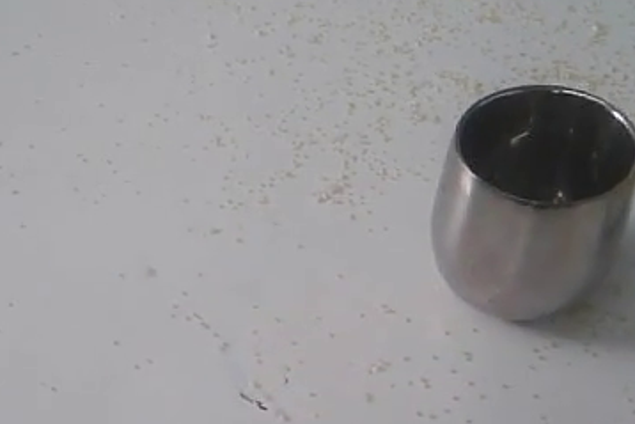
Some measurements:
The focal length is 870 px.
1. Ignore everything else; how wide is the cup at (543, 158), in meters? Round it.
Best guess: 0.07m.
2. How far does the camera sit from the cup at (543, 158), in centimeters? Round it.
The camera is 36cm from the cup at (543, 158).
